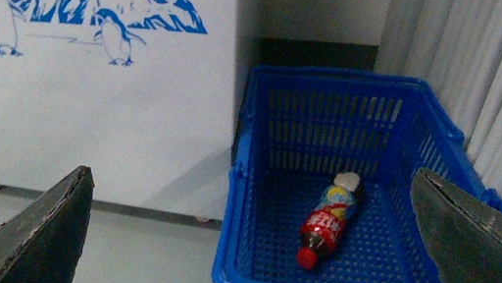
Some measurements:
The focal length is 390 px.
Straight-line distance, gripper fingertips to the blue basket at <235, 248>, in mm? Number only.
369

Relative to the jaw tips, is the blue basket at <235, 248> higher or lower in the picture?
lower

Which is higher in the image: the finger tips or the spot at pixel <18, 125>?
the spot at pixel <18, 125>

